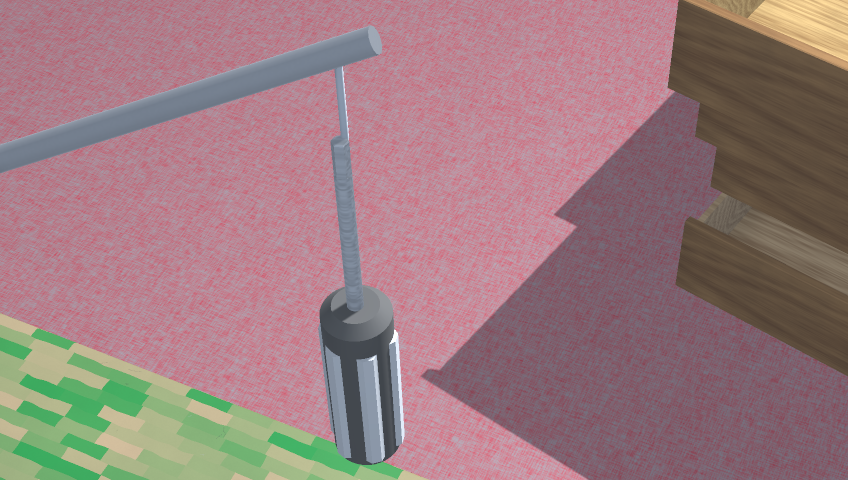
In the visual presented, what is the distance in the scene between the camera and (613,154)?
224.9 centimetres

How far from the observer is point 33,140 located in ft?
1.075

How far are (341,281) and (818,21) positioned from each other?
0.787 m

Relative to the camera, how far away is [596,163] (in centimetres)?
223.6

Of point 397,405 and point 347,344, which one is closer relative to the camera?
point 347,344

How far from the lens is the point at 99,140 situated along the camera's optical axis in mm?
323

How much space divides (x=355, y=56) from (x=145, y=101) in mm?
50

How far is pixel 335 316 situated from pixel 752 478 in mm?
1582

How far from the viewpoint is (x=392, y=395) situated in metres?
0.379

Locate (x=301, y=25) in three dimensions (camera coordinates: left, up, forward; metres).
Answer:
(0.205, 0.359, 2.476)

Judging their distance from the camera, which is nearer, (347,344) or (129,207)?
(347,344)

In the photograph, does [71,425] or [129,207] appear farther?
[129,207]

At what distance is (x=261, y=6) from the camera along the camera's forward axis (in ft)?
8.244

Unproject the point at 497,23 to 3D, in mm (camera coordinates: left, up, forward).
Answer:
(-122, 360, 2465)

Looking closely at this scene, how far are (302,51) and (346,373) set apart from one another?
3.76 inches

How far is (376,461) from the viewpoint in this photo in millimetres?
392

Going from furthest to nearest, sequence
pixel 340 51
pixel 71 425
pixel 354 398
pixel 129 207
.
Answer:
pixel 129 207, pixel 71 425, pixel 354 398, pixel 340 51

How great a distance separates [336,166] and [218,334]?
1.737 meters

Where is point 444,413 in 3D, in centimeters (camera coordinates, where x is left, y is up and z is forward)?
(-2.7, -22.6, 193.3)

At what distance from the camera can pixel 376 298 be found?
1.182 feet

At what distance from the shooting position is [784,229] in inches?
76.32

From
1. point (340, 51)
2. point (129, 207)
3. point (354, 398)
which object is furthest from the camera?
point (129, 207)
